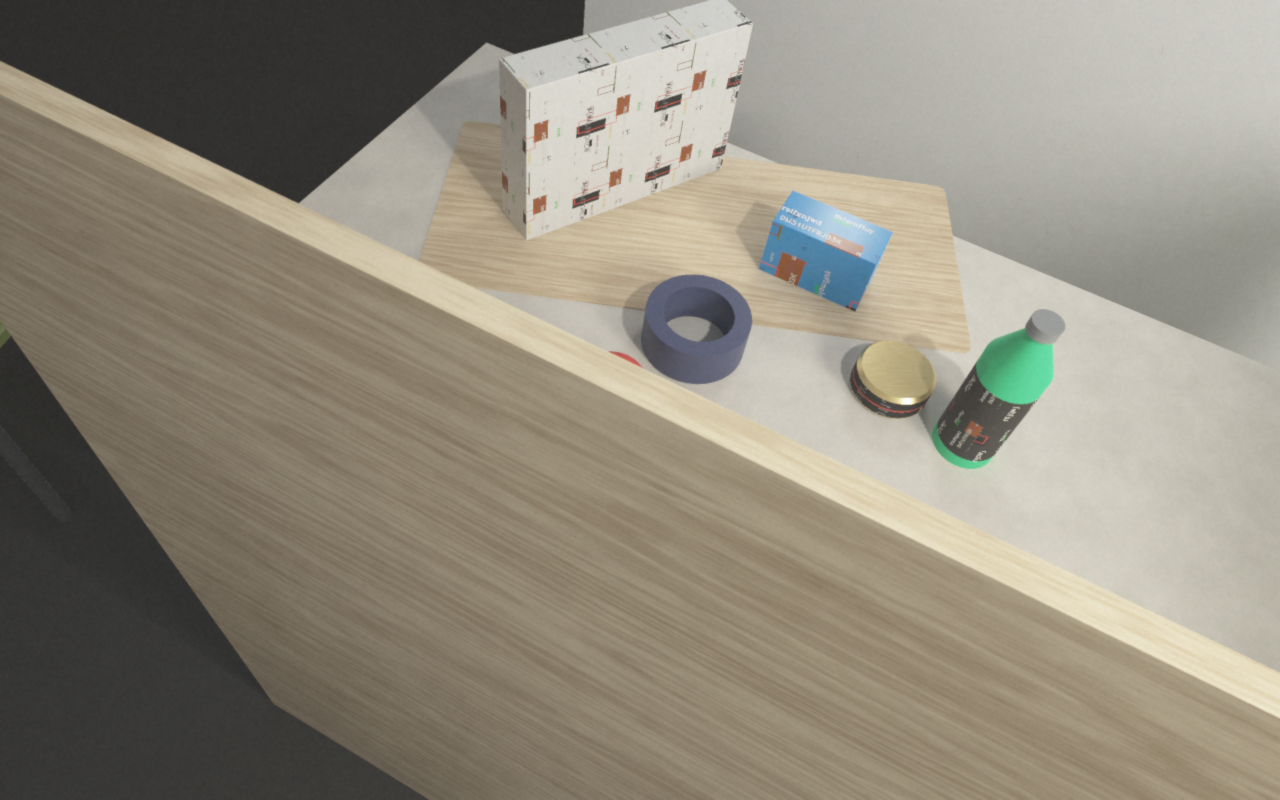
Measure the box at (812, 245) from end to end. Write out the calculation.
Real size ~ 12.3 cm
Edge pixels: (771, 227), (874, 272)
Apparent size = sqrt((874 - 771)**2 + (272 - 227)**2) = 112 px
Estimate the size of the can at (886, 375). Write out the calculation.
Real size ~ 8.3 cm
Edge pixels: (856, 361), (929, 397)
Apparent size = sqrt((929 - 856)**2 + (397 - 361)**2) = 81 px
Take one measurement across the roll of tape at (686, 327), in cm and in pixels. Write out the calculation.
Real size ~ 10.9 cm
Edge pixels: (644, 319), (747, 339)
Apparent size = sqrt((747 - 644)**2 + (339 - 319)**2) = 105 px
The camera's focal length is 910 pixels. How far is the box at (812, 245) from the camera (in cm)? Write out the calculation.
Distance = focal length * real size / apparent size = 910 * 12.3 / 112 = 99.9 cm
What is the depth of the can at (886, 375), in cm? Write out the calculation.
Distance = focal length * real size / apparent size = 910 * 8.3 / 81 = 93.2 cm
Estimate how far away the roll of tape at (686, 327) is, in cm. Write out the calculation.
Distance = focal length * real size / apparent size = 910 * 10.9 / 105 = 94.5 cm
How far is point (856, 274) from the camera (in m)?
1.008
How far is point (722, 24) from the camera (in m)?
0.998
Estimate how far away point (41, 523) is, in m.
1.790
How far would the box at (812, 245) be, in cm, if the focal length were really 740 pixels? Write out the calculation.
Distance = focal length * real size / apparent size = 740 * 12.3 / 112 = 81.3 cm
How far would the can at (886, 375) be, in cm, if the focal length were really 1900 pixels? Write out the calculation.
Distance = focal length * real size / apparent size = 1900 * 8.3 / 81 = 194.7 cm
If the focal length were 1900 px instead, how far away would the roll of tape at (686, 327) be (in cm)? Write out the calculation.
Distance = focal length * real size / apparent size = 1900 * 10.9 / 105 = 197.2 cm
